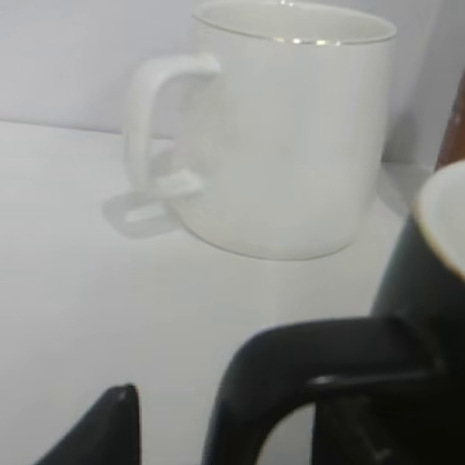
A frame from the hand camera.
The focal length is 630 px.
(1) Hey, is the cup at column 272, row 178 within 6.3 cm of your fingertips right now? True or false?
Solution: false
